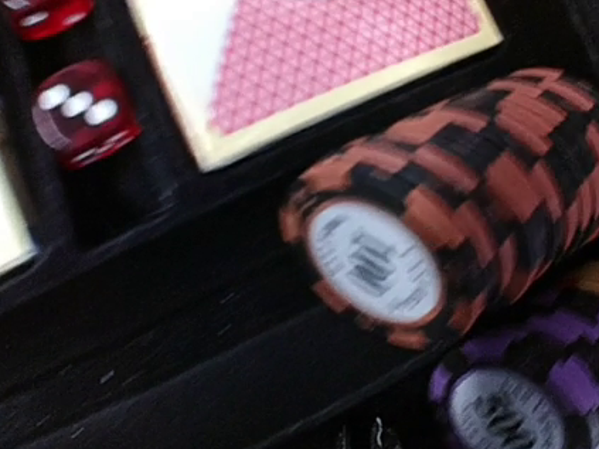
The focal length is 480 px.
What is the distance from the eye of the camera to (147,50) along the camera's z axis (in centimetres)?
8.3

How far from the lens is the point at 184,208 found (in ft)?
0.263

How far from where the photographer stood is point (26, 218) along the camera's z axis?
0.075m

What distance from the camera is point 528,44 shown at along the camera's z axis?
0.085 metres

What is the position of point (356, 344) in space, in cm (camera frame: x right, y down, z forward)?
(1.1, 2.4, 9.5)

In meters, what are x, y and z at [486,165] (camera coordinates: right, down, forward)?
(0.028, -0.009, 0.069)

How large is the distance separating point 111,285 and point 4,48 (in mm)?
51

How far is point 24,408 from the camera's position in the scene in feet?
0.294

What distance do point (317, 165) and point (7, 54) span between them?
6.4cm

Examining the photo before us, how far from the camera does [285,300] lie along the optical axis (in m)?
0.099

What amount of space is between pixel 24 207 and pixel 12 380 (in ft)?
0.134

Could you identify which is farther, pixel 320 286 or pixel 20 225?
pixel 320 286

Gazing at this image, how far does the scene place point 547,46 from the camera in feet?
0.271

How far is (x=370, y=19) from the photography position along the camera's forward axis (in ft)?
0.271

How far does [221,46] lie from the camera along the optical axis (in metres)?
0.079

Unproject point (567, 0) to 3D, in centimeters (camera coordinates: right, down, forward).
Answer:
(5.1, -4.3, 7.5)

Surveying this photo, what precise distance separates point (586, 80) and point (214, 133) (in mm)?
71

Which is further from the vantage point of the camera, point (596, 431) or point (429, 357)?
point (429, 357)

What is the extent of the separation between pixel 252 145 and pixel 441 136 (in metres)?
0.031

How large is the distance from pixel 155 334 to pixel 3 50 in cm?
6.4
